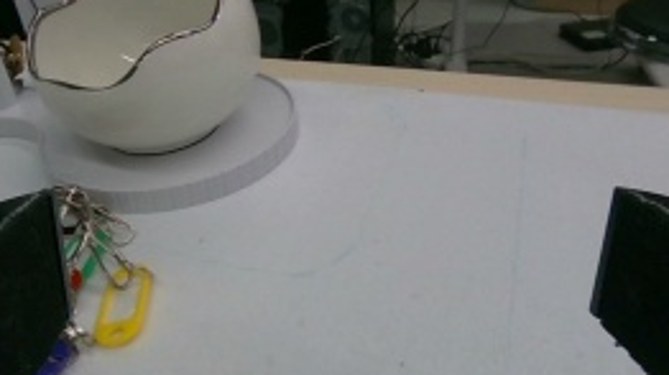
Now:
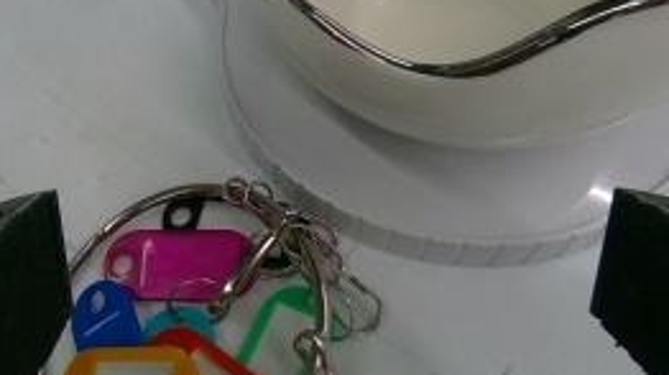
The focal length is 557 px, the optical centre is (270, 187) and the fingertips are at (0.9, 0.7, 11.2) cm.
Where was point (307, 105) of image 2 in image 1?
[93, 161]
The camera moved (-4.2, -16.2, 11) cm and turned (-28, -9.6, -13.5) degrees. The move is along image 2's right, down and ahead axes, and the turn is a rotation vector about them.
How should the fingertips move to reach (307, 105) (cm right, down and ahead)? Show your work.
In image 1: (93, 161)
Lens distortion: small
Corrected for the turn = (93, 161) rotated by (28, 9.6, 13.5) degrees = (218, -172)
Disparity in y = -172 - 105 = -277 px
Pixels from centre = -172 - 187 = -359 px
Depth = (focal length · move down - pixels from centre · move ahead) / disparity = (557 · (-16.2) - (-359) · 11) / (-277) = (-9023.4 - (-3949)) / (-277) = -5074.4 / (-277) = 18.3 cm
Right of the camera = (x - centre x) · depth / focal length = (307 - 270) · 18.3 / 557 = 1.2 cm
Down from the camera = (y - centre y) · depth / focal length = (105 - 187) · 18.3 / 557 = -2.7 cm
Offset = (right, down, depth) - fingertips = (1.2, -2.7, 18.3) - (0.9, 0.7, 11.2) = (0.3, -3.4, 7.1) cm
Would closing now pinch that exact spot? no
